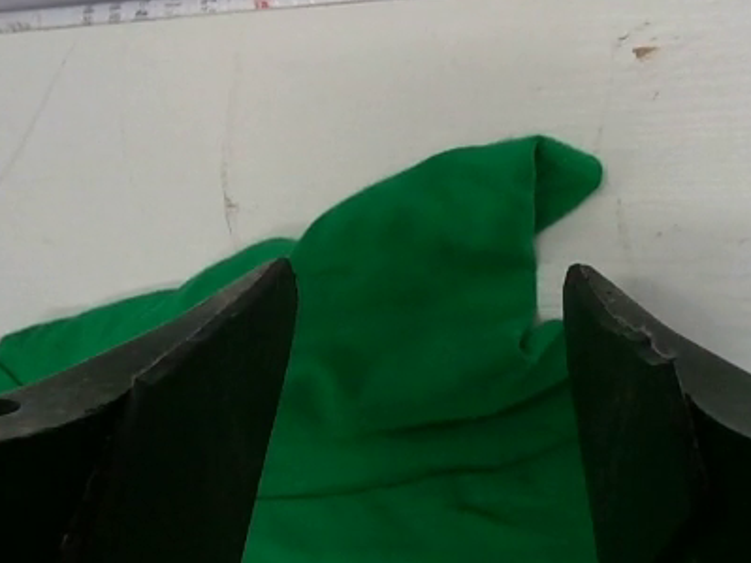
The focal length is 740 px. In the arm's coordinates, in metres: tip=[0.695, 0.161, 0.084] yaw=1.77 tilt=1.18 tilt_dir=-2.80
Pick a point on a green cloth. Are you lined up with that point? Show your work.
Green cloth: at (422, 511)
Going straight down, the gripper lands at: (485, 308)
Gap right in the picture ≈ -0.018 m
Gap up in the picture ≈ -0.050 m
Picture right, in the arm's axes = (cos(yaw), sin(yaw)) = (cos(1.77), sin(1.77)) = (-0.198, 0.980)
Picture up, in the arm's axes = (-sin(yaw), cos(yaw)) = (-0.980, -0.198)
Move = gap right * picture right + gap up * picture up = -0.018 * (-0.198, 0.980) + (-0.050) * (-0.980, -0.198) = (0.053, -0.008) m
New position = tip + move = (0.695, 0.161) + (0.053, -0.008) = (0.748, 0.153) m
Distance to move = sqrt(0.053^2 + (-0.008)^2) = 0.054 m
Lined up (within 0.02 m)? 0.054 >= 0.02, so no
